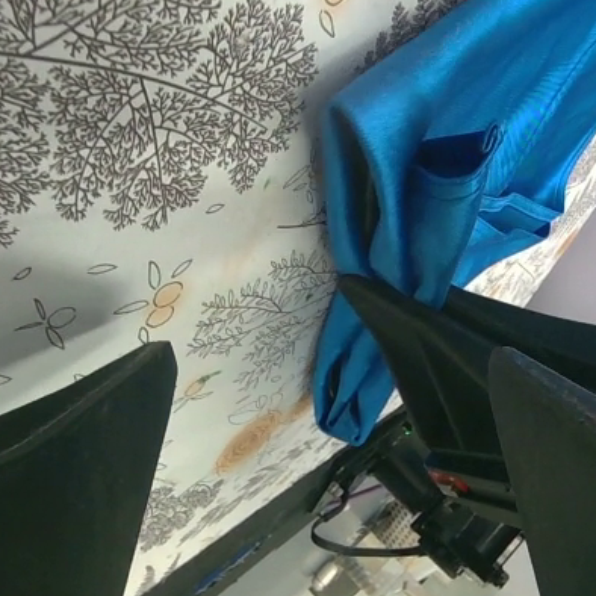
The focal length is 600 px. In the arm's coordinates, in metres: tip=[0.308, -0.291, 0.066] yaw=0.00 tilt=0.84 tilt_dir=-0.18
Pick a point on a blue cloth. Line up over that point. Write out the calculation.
Blue cloth: at (456, 142)
Spot straight below the gripper: (207, 254)
Offset right in the image ≈ 0.068 m
Offset up in the image ≈ 0.015 m
Image right, in the arm's axes = (cos(yaw), sin(yaw)) = (cos(0.00), sin(0.00)) = (1.000, 0.000)
Image up, in the arm's axes = (-sin(yaw), cos(yaw)) = (0.000, 1.000)
Move = offset right · image right + offset up · image up = 0.068 · (1.000, 0.000) + 0.015 · (0.000, 1.000) = (0.068, 0.015) m
Goal = tip + move = (0.308, -0.291) + (0.068, 0.015) = (0.376, -0.276) m
Length of the move = √(0.068² + 0.015²) = 0.070 m
Lined up before the move (within 0.02 m)? 0.070 ≥ 0.02, so no
